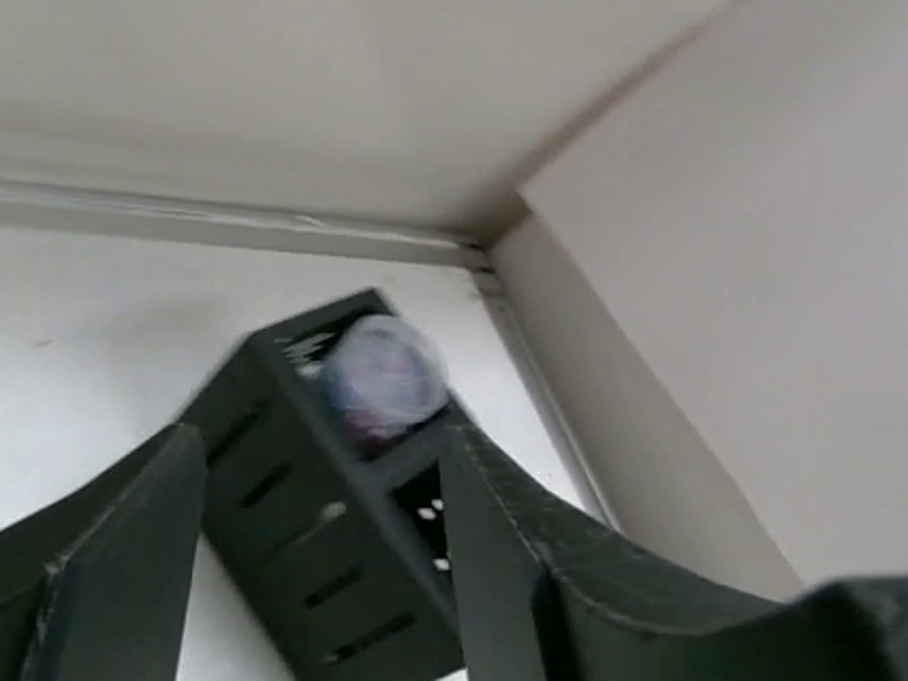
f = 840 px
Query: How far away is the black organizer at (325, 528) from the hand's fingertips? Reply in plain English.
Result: Roughly 27.7 cm.
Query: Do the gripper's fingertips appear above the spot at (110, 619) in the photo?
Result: Yes.
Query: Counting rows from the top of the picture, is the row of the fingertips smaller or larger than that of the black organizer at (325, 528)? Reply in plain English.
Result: The row number is smaller for the fingertips.
